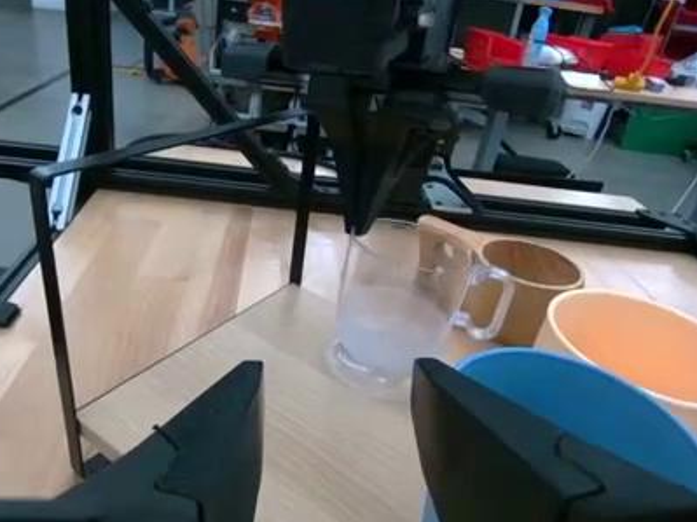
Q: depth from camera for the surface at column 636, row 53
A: 2428 millimetres
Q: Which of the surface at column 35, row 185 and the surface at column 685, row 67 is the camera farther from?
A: The surface at column 685, row 67
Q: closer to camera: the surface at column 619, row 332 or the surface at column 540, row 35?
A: The surface at column 619, row 332
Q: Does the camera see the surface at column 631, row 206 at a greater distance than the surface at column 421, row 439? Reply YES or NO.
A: YES
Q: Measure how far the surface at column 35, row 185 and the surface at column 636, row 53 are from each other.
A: 2672 millimetres
